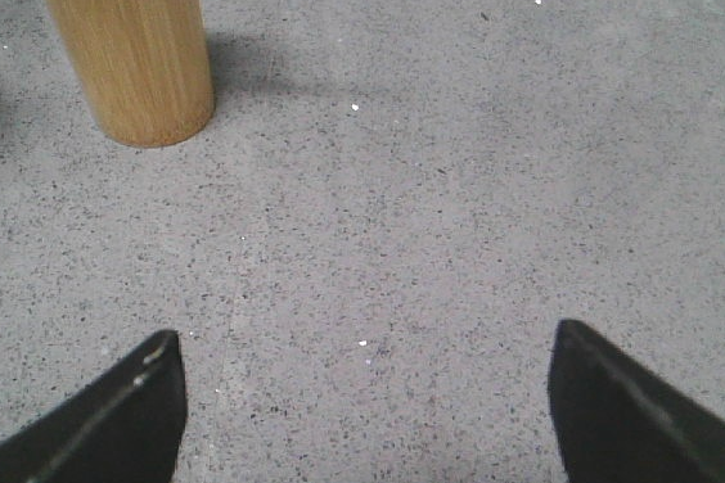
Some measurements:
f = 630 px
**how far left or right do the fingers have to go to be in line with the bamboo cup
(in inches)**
Left 5.1 inches

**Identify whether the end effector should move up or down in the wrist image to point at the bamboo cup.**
Up

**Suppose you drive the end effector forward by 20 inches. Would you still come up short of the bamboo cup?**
No

